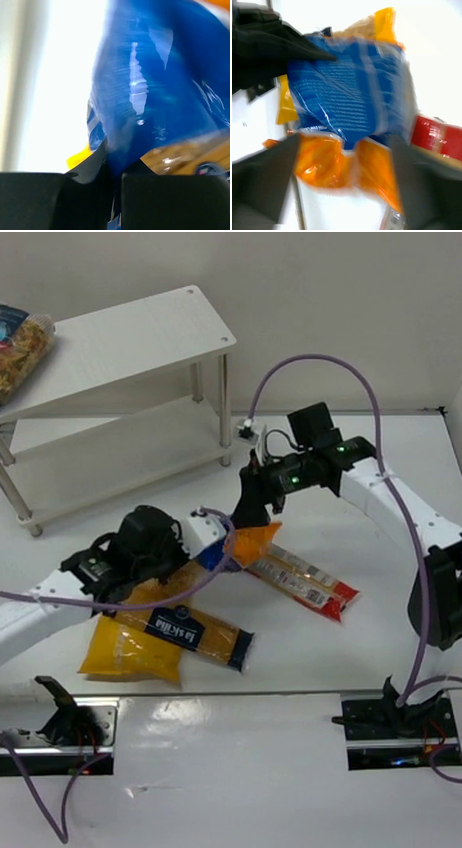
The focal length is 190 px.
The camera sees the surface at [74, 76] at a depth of 0.333 m.
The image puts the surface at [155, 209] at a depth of 0.030 m.
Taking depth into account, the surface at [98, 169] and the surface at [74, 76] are 0.276 m apart.
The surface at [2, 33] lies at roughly 0.310 m from the camera.
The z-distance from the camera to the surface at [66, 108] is 0.343 m.
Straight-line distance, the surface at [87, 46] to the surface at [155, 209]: 0.324 m.
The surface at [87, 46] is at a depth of 0.322 m.
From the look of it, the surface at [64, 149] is 0.346 m from the camera.
